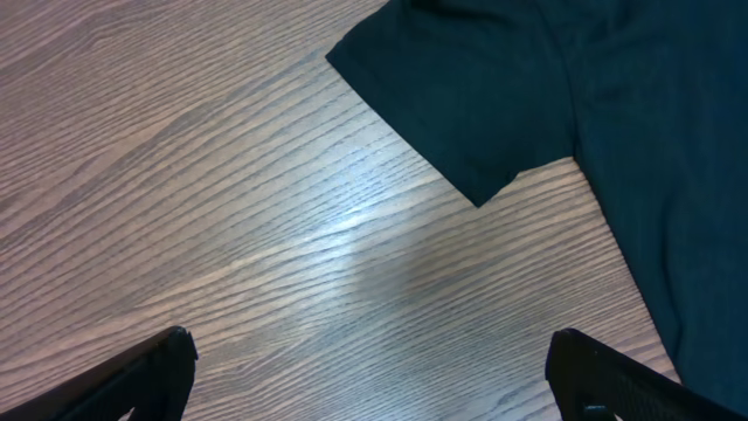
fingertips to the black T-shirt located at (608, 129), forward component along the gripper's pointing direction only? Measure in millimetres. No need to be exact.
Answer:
Roughly 192 mm ahead of the tips.
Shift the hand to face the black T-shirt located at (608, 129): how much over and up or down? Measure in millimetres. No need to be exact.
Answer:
Translate 165 mm to the right and 12 mm up.
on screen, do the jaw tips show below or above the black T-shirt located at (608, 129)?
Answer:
The jaw tips appear below the black T-shirt located at (608, 129) in the image.
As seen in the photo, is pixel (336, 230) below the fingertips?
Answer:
No.
